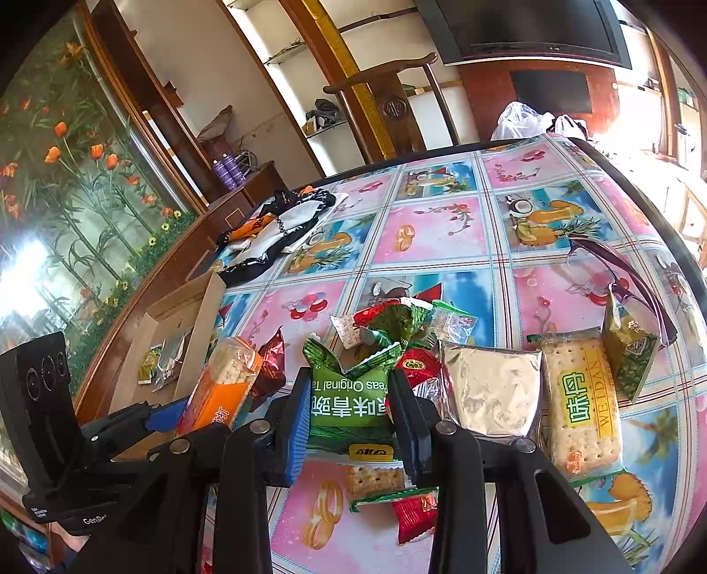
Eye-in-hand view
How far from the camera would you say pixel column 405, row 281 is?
263 mm
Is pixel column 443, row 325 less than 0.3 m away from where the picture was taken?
yes
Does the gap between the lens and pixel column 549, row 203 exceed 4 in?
yes
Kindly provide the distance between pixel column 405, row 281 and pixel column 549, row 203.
206 mm
